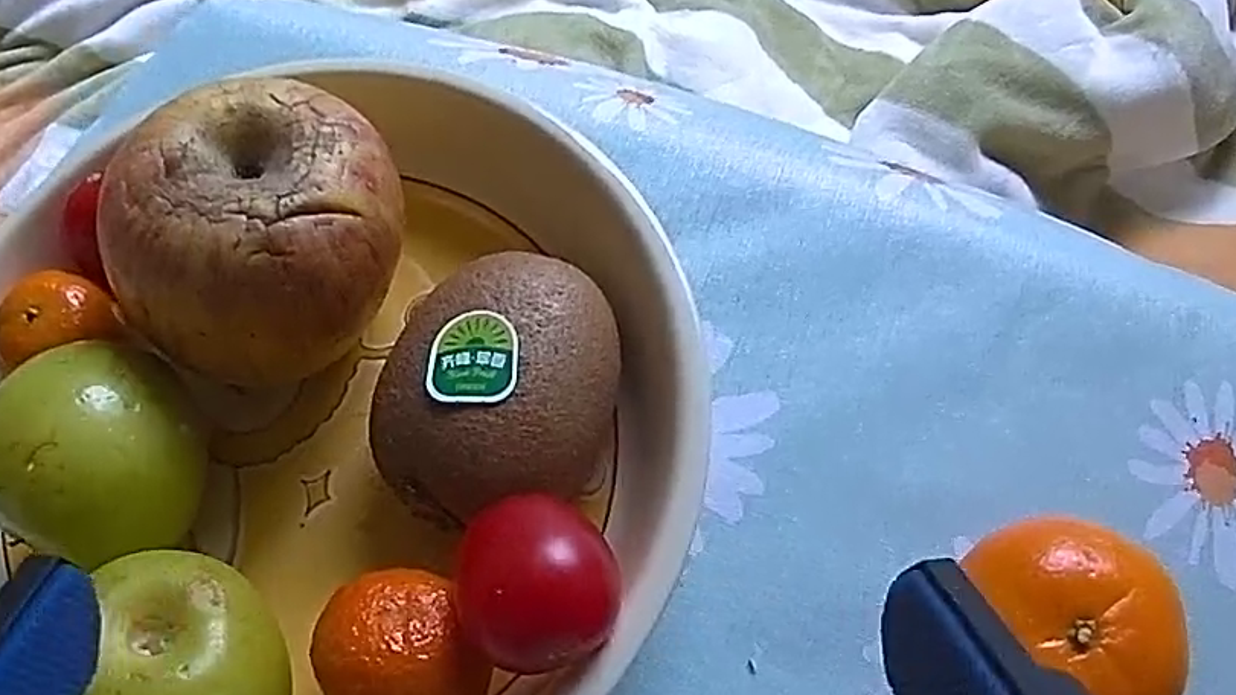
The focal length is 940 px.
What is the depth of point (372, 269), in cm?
19.8
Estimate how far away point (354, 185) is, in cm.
19.6
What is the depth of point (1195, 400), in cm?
19.2
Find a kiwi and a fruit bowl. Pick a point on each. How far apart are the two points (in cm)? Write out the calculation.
Kiwi: at (450, 457), depth ≈ 18.1 cm
Fruit bowl: at (297, 505), depth ≈ 21.5 cm
Offset in the image plane ≈ 4.1 cm
Depth offset = 21.5 - 18.1 = 3.4 cm
Straight-line distance = √(offset in the image plane² + depth offset²) = √(4.1² + 3.4²) = 5.3 cm
